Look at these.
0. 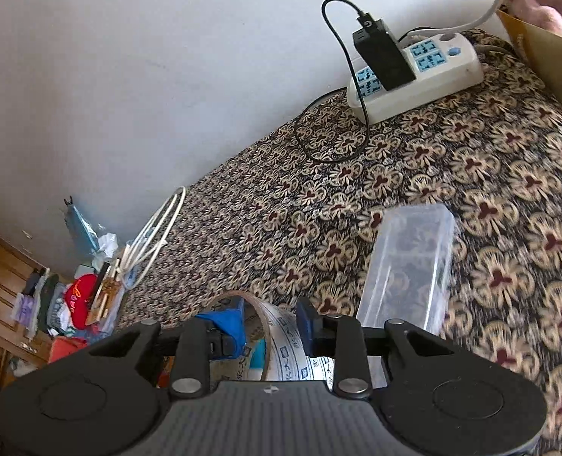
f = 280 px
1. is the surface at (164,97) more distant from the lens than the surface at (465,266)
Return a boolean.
true
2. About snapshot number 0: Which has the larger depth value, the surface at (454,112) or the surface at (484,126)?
the surface at (454,112)
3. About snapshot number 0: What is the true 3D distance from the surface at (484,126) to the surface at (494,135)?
about 1.7 centimeters
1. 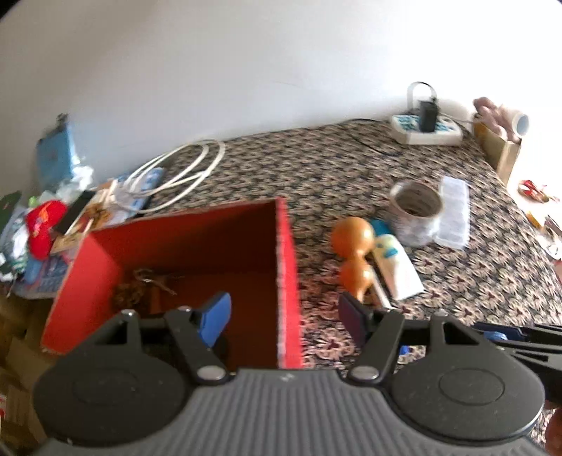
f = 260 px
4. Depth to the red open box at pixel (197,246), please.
about 32.5 centimeters
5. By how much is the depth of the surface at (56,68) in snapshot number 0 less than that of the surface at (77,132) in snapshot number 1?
20.0 centimeters
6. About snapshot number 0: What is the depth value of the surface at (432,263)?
about 15.2 centimeters
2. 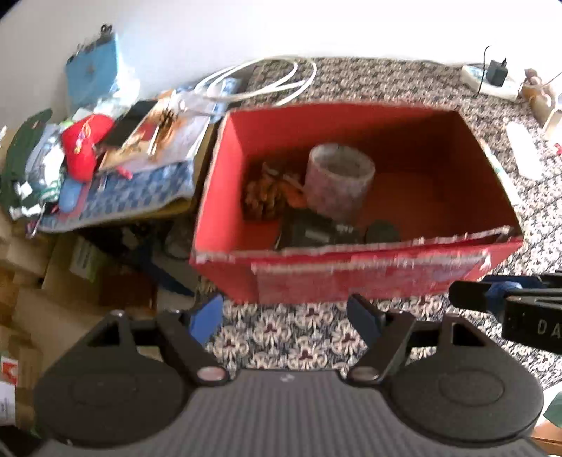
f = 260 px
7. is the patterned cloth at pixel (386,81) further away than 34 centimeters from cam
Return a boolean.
true
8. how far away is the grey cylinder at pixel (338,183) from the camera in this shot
about 27.1 centimeters
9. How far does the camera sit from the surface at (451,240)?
about 17.5 centimeters
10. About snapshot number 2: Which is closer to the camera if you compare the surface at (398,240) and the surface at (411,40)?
the surface at (398,240)
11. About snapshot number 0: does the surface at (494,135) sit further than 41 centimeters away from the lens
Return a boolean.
false
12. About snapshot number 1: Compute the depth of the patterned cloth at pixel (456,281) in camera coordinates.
about 29.8 centimeters
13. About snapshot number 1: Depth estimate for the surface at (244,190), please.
about 49.4 centimeters
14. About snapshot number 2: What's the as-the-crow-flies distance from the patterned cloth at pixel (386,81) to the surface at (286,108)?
about 37.0 centimeters
